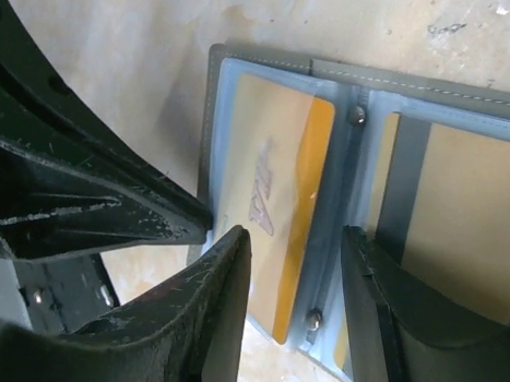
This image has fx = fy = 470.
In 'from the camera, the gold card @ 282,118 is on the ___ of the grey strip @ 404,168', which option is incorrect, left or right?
right
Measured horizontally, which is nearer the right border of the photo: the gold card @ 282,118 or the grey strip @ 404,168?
the grey strip
